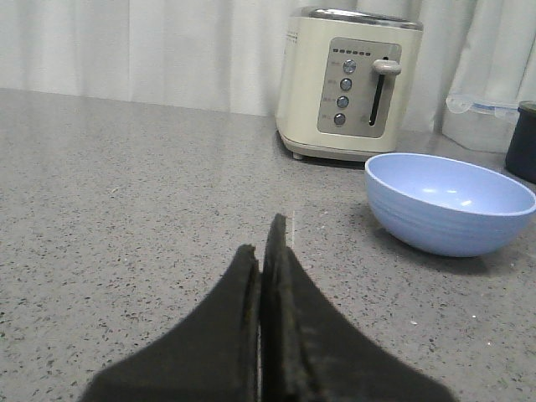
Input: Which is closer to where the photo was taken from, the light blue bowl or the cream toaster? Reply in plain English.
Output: Looks like the light blue bowl.
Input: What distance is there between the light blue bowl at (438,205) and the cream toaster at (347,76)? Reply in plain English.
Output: Close to 23.3 cm.
